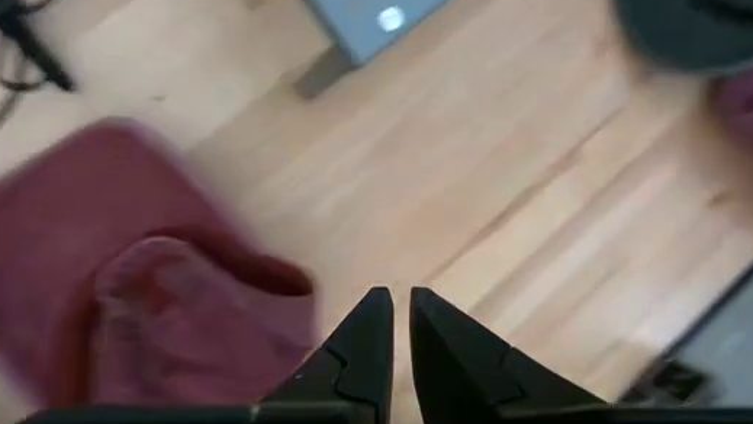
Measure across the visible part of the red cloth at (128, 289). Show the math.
Real size ~ 15.9 cm
Endpoints: (35, 394), (208, 200)
Size in pixels = sqrt((208 - 35)**2 + (394 - 200)**2) = 260 px
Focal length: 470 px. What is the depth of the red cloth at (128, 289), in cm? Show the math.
Distance from the camera = focal length * real size / size in pixels = 470 * 15.9 / 260 = 28.7 cm
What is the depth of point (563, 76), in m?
0.395
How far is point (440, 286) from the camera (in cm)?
38.6
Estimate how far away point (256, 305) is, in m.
0.308
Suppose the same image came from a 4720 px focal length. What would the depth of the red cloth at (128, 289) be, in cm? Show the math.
Distance from the camera = focal length * real size / size in pixels = 4720 * 15.9 / 260 = 288.6 cm
